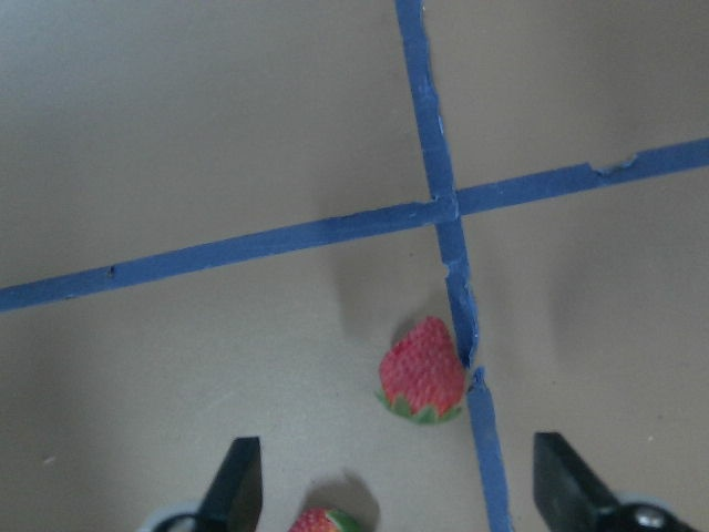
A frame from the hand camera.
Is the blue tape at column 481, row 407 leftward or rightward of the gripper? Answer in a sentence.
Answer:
It's right for the blue tape at column 481, row 407.
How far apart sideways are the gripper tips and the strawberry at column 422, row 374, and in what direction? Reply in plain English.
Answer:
0.012 m right to line up with the strawberry at column 422, row 374.
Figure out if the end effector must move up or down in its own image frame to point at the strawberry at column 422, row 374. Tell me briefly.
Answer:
Up from the camera's view.
